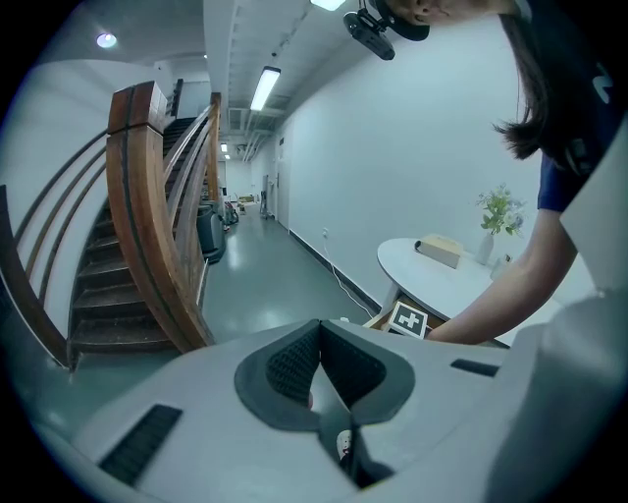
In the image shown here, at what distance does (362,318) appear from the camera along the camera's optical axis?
107.9 cm

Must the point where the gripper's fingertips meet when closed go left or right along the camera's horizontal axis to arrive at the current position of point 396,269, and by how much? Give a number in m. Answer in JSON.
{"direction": "right", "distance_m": 0.205}

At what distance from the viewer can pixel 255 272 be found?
1.547m

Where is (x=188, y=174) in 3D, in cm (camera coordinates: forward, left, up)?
(92.6, 105.2, 61.9)

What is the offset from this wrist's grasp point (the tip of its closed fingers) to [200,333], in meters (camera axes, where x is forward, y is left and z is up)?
(0.433, 0.557, -0.350)

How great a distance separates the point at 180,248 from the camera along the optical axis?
679mm

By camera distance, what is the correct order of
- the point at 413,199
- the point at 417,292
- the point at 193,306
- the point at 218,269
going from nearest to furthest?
the point at 417,292 < the point at 193,306 < the point at 413,199 < the point at 218,269

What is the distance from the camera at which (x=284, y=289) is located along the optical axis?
135.2 centimetres

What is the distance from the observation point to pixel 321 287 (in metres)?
1.416

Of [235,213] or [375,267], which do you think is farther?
[235,213]

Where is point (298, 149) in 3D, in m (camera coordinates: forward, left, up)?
(1.928, 0.251, 1.454)

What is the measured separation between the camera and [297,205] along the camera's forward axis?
7.272ft

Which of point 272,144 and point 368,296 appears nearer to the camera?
point 368,296

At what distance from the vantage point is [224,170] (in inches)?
137.32

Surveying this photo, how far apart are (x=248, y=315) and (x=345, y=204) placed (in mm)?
1229

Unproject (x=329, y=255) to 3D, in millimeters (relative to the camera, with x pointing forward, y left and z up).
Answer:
(1650, -149, -79)

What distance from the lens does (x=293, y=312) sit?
1.112 m

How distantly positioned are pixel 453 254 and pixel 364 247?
79.7 cm

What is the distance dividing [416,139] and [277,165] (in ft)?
9.508

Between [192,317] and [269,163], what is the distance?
3826mm

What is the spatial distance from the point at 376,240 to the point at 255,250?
1646 millimetres

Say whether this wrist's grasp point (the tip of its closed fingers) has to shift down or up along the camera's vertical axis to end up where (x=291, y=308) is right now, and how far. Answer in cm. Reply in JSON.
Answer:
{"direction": "down", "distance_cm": 43.5}

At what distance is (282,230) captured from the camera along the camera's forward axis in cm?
290.6

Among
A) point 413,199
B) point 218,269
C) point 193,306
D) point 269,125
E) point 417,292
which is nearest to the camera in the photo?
point 417,292

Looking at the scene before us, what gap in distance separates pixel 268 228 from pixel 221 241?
1.279 m

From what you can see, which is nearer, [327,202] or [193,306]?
[193,306]

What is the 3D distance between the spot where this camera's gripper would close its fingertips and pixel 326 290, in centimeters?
131.8
